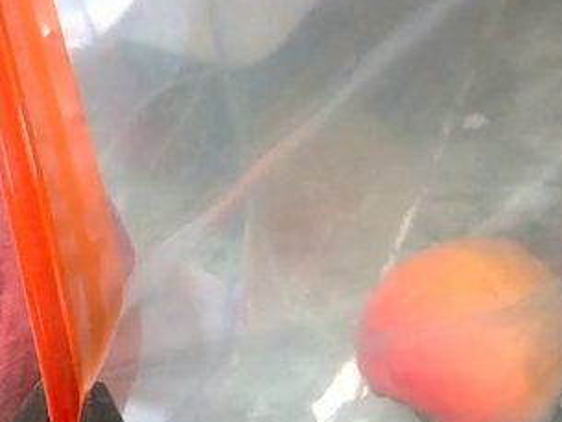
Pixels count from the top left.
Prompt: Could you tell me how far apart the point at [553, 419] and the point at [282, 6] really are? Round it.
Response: about 21 cm

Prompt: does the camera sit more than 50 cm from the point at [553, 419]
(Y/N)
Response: N

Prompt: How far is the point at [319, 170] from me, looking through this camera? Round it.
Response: about 39 cm

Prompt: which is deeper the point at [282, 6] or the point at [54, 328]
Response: the point at [282, 6]

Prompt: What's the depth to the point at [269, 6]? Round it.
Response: about 39 cm

